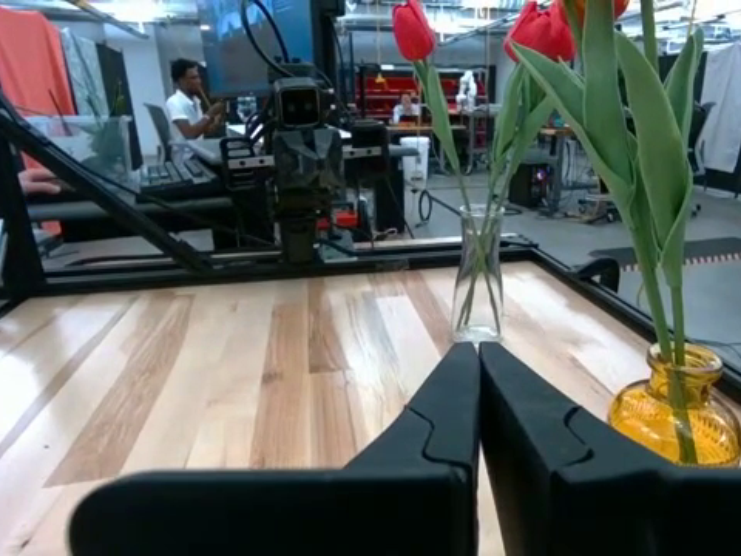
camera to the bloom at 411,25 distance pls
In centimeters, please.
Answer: 43.8 cm
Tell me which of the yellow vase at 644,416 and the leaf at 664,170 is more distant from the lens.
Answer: The yellow vase
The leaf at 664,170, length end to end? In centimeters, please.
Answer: 7.4 cm
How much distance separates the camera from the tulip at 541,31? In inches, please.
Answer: 15.7 in
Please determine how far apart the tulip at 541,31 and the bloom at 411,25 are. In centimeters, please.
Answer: 11.6 cm
